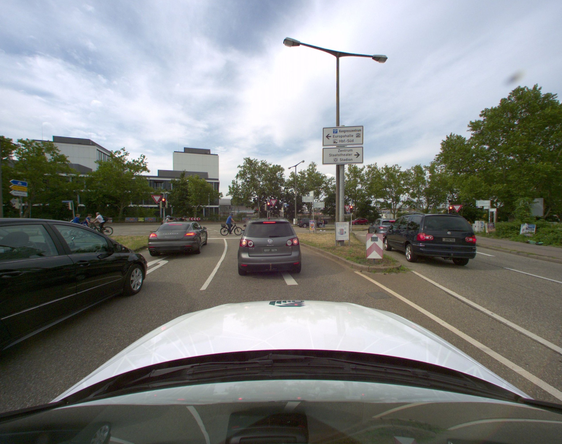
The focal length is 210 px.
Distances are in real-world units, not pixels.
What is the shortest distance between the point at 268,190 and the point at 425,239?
37.5 meters

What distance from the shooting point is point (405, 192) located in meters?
50.9

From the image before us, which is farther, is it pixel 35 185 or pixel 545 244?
pixel 35 185

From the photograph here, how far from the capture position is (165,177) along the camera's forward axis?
5742 centimetres

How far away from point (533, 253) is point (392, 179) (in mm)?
53853

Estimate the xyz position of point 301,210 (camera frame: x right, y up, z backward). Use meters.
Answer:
(4.66, 2.57, -47.67)

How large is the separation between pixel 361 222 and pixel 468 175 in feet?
62.8

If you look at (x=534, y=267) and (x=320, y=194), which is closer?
(x=534, y=267)

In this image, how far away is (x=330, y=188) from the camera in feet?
165

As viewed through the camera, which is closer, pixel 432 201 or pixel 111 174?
pixel 111 174

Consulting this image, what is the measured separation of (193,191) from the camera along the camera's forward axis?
39.9 m

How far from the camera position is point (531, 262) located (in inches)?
320

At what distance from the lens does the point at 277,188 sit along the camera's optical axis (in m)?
43.2

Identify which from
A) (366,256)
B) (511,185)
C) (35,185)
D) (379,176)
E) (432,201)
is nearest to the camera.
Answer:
(366,256)

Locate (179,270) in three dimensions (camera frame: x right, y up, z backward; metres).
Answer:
(-3.01, -1.43, -6.46)

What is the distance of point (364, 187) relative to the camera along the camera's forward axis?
1986 inches

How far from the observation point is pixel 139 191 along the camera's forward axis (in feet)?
117

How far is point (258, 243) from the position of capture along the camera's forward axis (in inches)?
216

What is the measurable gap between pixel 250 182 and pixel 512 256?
38.0 m

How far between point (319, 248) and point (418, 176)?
6061cm

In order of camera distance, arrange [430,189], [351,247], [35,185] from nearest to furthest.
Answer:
[351,247], [35,185], [430,189]

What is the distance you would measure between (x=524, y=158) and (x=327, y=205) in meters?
33.1

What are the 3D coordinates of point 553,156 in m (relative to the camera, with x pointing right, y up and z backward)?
(41.67, 9.83, -31.97)
